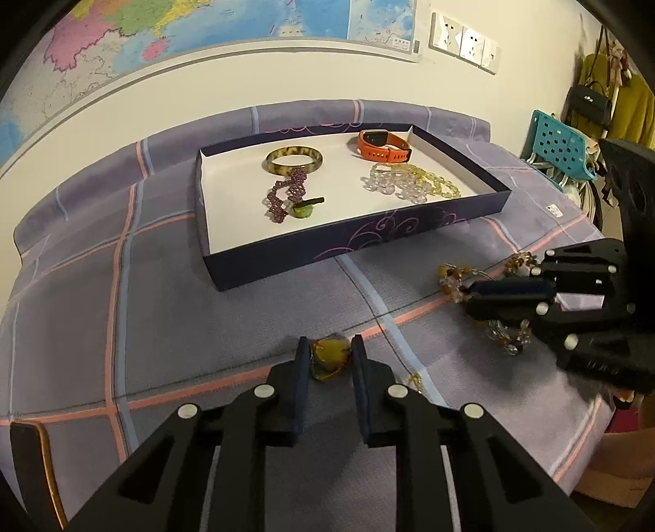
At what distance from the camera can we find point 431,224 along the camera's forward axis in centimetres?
18.9

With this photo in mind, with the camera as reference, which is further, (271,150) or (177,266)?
(271,150)

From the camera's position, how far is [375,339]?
135mm

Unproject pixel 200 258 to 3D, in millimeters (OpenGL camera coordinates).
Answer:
(-92, 18, -163)

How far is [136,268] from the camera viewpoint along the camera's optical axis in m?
0.15

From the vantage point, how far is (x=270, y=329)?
134 millimetres

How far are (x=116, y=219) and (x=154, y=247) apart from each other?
0.09 m

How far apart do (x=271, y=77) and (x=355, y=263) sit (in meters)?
0.32

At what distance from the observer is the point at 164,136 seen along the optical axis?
9.78 inches

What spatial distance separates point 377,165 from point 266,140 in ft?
0.43

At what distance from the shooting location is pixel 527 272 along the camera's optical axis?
17.0cm

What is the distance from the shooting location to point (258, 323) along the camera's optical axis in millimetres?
136

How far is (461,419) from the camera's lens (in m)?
0.06

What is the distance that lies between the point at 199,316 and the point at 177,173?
0.21 meters

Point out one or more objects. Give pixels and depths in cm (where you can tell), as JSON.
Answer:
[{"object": "tortoiseshell bangle", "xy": [294, 160]}, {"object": "teal chair", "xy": [556, 143]}, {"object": "orange watch", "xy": [382, 145]}, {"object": "purple beaded bracelet", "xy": [286, 196]}, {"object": "small yellow-green pendant", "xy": [329, 356], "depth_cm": 11.9}, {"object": "dark blue tray", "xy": [368, 242], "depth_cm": 17.4}]

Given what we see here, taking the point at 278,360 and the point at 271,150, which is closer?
the point at 278,360

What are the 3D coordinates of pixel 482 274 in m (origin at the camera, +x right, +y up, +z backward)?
(0.121, 0.007, -0.170)

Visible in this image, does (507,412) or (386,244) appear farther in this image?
(386,244)
